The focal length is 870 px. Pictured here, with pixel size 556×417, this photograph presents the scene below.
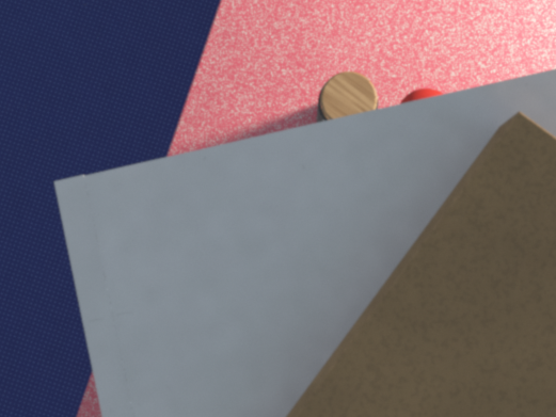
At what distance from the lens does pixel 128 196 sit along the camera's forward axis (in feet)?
1.49

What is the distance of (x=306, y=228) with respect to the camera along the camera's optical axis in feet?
1.48

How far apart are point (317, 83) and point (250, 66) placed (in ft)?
0.26

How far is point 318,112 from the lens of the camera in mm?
907

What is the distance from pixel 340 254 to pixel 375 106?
1.466ft

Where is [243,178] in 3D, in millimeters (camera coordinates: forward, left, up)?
(453, 18, 16)

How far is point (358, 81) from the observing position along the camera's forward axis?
87.4 centimetres

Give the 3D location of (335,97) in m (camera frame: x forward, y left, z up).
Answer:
(0.873, -0.058, 0.111)

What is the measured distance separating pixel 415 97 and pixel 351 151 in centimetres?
51.8

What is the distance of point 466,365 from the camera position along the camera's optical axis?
0.40 m

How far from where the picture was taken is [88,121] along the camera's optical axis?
6.122 ft

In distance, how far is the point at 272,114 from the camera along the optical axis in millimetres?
1007

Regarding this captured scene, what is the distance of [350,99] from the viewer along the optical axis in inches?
34.34

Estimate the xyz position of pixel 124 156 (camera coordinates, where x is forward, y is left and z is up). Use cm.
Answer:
(185.8, 32.6, 11.1)

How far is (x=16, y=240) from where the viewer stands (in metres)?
1.85

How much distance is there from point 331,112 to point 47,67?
1164 mm
